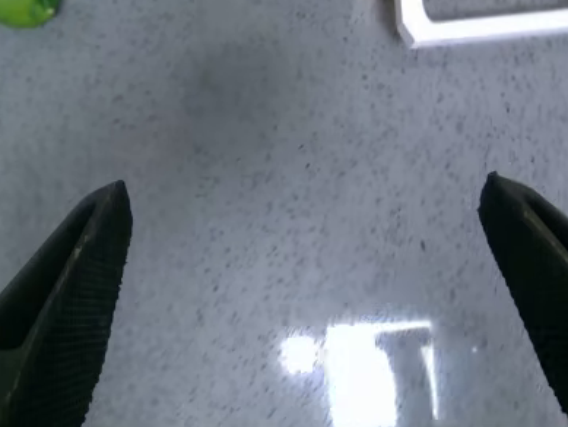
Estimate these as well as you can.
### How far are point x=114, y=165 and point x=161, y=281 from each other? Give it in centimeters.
Approximately 9.5 cm.

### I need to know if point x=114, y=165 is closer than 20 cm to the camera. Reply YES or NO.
NO.

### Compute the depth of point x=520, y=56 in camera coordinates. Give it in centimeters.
Approximately 34.8 cm.

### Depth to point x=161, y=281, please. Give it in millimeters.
Approximately 355 mm.

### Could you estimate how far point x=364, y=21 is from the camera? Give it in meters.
Approximately 0.349 m.

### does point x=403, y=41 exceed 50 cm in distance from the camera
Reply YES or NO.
NO.

